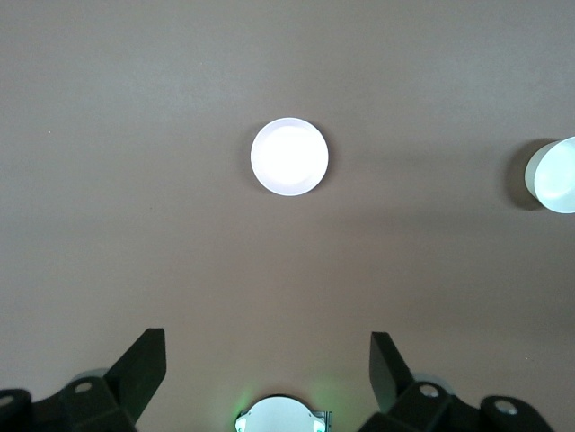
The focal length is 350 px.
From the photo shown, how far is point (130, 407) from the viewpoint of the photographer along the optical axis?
0.392 feet

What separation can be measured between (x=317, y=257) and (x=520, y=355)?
434 millimetres

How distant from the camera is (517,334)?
0.643 metres

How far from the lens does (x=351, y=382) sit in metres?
0.682

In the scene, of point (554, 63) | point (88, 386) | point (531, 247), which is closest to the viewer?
point (88, 386)

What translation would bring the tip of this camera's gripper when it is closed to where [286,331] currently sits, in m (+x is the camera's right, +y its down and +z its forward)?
(0.002, 0.150, 0.497)

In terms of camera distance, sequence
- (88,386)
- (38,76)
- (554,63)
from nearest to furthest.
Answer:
(88,386) → (554,63) → (38,76)

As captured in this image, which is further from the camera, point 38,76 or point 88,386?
point 38,76

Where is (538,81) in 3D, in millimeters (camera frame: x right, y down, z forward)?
(383, -213, 533)

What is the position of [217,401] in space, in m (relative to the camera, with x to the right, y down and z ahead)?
(-0.149, 0.374, 0.712)

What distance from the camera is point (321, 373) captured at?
681 mm

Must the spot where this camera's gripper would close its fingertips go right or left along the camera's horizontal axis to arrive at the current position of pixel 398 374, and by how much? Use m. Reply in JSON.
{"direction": "right", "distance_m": 0.046}

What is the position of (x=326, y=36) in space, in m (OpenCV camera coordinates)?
(0.055, -0.280, 0.530)

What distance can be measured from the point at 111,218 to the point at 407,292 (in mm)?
548

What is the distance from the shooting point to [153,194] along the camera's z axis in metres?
0.604

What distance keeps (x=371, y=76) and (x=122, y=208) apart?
1.556 feet

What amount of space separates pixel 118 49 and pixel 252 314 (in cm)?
50.2

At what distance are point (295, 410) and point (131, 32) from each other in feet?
2.428

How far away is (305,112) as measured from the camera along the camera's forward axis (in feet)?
1.840

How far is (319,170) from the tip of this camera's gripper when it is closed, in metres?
0.424

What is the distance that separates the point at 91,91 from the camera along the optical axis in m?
0.563

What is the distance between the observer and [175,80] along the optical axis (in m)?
0.555

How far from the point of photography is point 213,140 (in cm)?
57.8

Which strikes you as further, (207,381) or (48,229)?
(207,381)

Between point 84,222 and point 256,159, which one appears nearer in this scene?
point 256,159

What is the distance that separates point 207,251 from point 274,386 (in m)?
0.309

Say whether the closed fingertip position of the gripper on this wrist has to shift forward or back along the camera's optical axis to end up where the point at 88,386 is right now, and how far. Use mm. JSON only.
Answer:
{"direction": "back", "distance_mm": 60}
